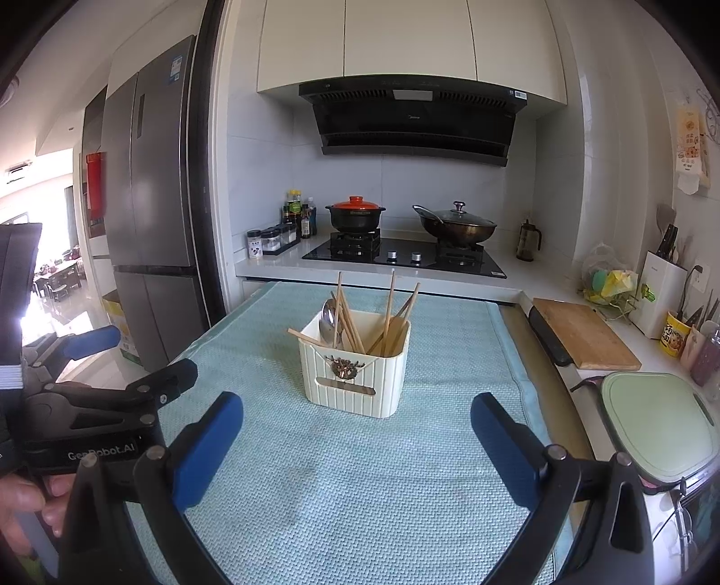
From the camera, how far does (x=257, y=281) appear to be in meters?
1.019

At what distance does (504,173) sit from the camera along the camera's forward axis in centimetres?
110.3

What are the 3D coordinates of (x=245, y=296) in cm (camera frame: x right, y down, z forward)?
(-44.9, -6.3, 107.1)

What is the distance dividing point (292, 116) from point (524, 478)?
1623 mm

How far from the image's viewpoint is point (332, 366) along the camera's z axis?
1.326ft

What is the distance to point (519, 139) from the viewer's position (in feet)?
3.284

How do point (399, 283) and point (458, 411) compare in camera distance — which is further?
point (399, 283)

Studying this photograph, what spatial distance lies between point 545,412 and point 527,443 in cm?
47.5

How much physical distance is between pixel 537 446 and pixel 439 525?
0.293m

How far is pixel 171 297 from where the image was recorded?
1.094m

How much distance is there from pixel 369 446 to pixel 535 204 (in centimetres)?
133.2

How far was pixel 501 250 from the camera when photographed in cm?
125.1

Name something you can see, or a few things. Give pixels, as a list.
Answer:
- green board [662,423]

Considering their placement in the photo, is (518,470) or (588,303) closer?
(518,470)

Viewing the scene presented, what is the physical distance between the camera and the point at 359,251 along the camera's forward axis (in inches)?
43.21

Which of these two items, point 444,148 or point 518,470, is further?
point 444,148

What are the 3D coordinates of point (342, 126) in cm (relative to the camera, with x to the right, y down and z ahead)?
(-6.1, -84.4, 105.8)

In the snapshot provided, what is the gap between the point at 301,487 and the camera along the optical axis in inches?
12.19
